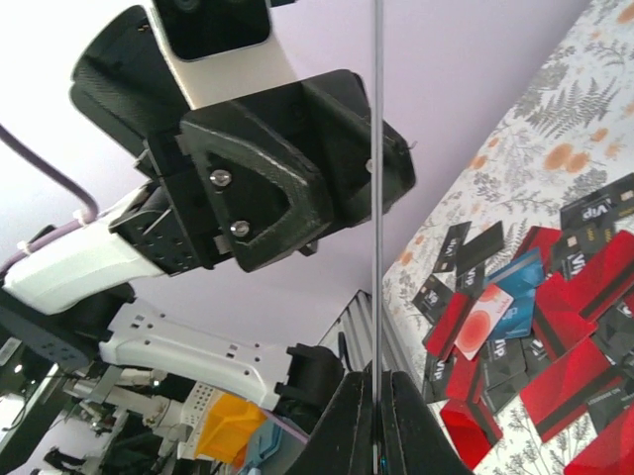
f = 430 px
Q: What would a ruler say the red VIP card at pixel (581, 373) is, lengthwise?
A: Around 82mm.
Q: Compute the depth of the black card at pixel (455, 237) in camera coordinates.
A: Around 646mm.
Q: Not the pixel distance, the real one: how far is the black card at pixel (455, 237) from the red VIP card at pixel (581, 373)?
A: Around 315mm.
